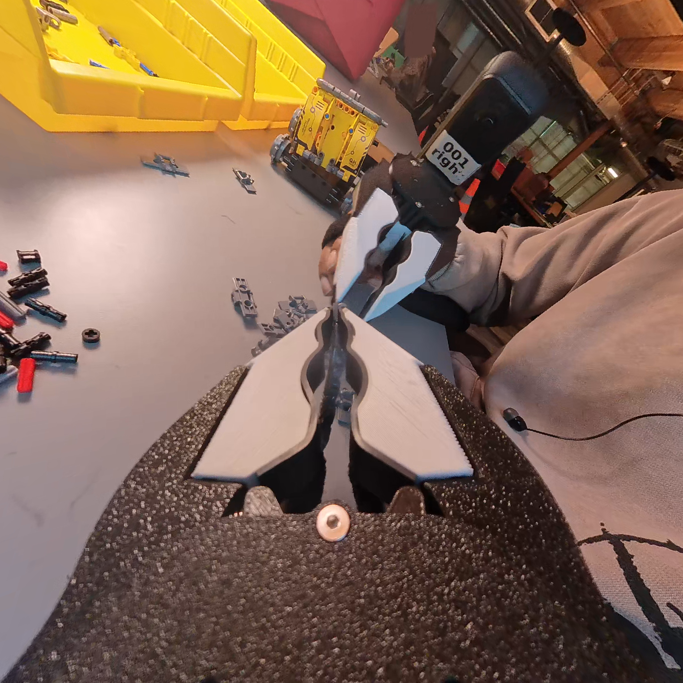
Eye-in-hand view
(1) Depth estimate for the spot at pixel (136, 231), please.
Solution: That's 21 cm.
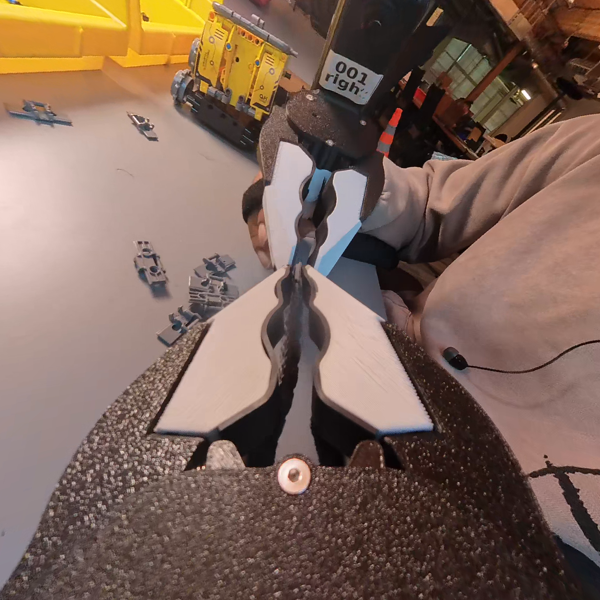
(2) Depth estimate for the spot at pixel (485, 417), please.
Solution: That's 7 cm.
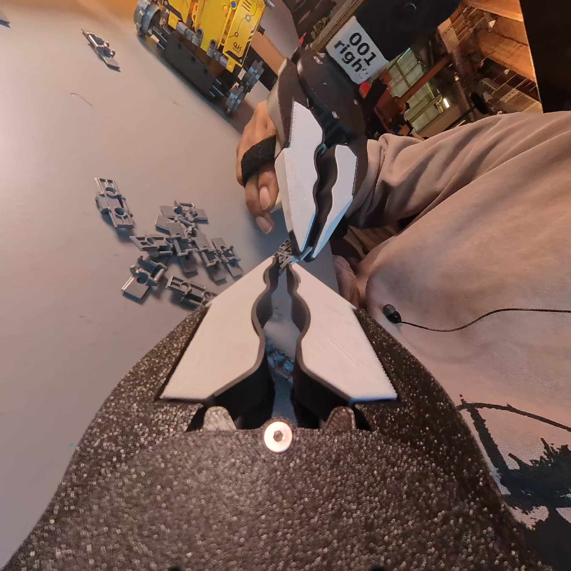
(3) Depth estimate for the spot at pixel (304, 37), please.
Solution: That's 248 cm.
